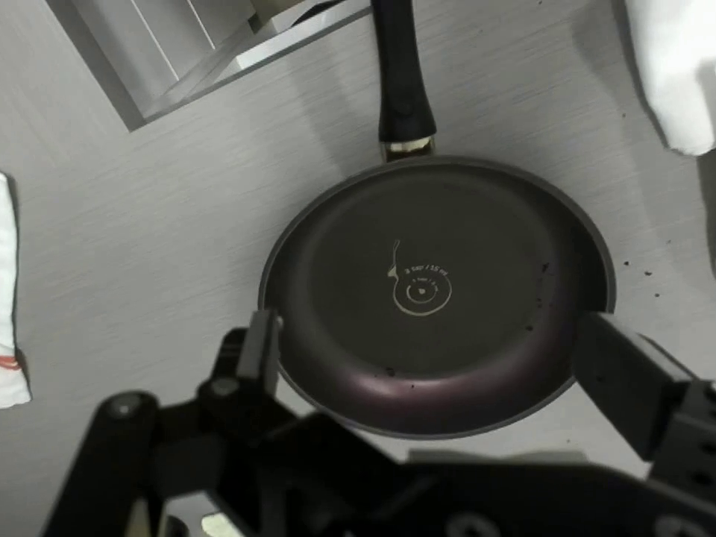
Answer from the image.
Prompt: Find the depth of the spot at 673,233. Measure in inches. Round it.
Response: 20

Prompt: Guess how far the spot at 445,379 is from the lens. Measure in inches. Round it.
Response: 24

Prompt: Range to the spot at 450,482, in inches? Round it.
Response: 3

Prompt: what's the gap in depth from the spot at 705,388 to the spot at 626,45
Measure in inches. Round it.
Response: 12

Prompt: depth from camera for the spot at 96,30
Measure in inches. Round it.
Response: 18

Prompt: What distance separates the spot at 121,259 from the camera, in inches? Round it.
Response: 22

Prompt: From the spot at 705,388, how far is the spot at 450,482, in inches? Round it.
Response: 3

